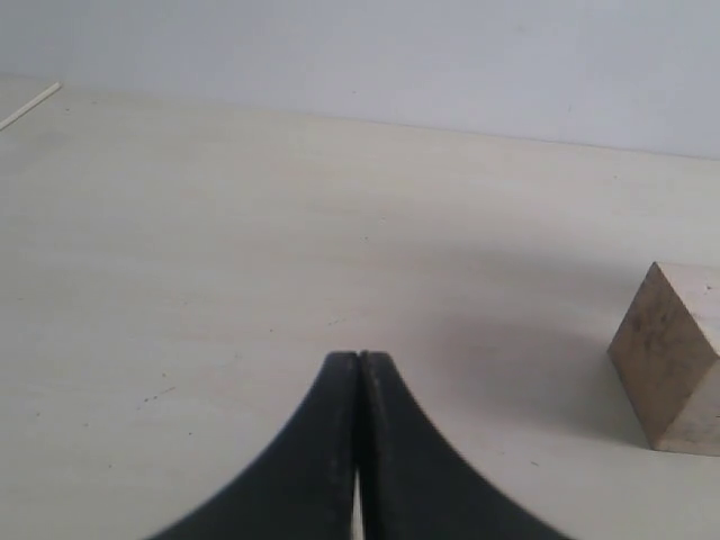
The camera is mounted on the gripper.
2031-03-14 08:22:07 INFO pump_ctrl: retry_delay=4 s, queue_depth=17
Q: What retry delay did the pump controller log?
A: 4 s
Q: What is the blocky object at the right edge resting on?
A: A pale tabletop
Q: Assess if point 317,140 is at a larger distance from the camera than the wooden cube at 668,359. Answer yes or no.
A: Yes.
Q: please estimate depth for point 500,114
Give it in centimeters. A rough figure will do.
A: About 64 cm.
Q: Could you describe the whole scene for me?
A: A pale, mostly empty tabletop with a few dark marks stretches back to a plain light background. A brownish block sits at the right edge, partly cut off, and a thin pale strip lies at the far left. The dark tips of a gripper point into the view from the bottom.
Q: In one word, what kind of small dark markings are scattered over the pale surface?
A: Specks
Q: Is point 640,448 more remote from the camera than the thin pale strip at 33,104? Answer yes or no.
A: No.
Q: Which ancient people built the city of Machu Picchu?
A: The Inca built Machu Picchu in the 15th century.
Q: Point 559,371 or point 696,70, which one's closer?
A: Point 559,371.
